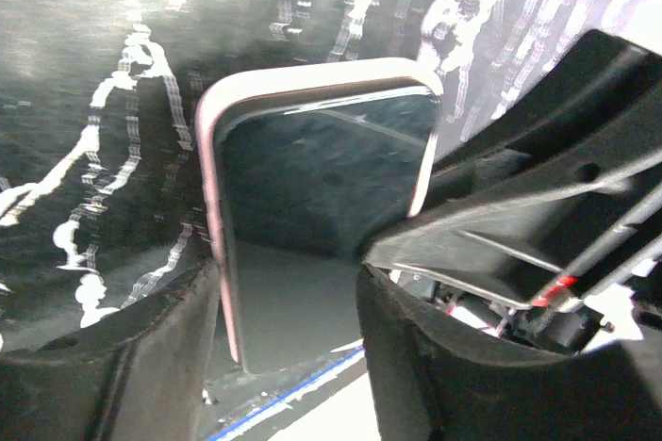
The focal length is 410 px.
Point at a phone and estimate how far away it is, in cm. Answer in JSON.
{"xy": [317, 137], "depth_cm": 11.8}
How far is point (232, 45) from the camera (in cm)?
13.1
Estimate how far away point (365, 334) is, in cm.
13.6
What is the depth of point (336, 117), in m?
0.116
